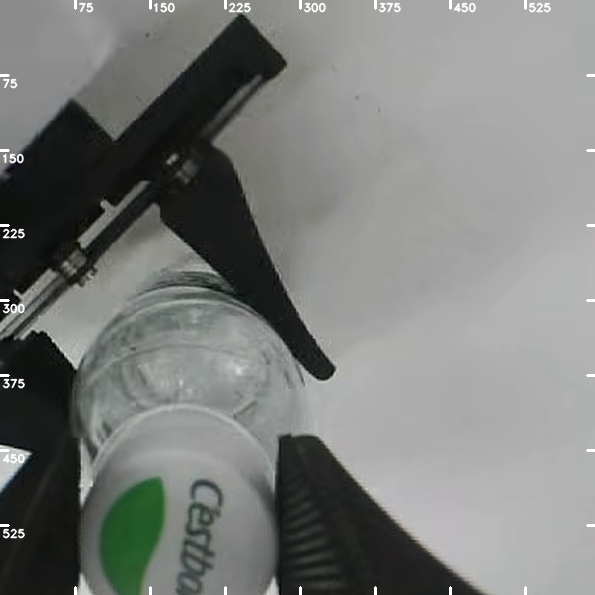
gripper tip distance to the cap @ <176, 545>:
0.9 centimeters
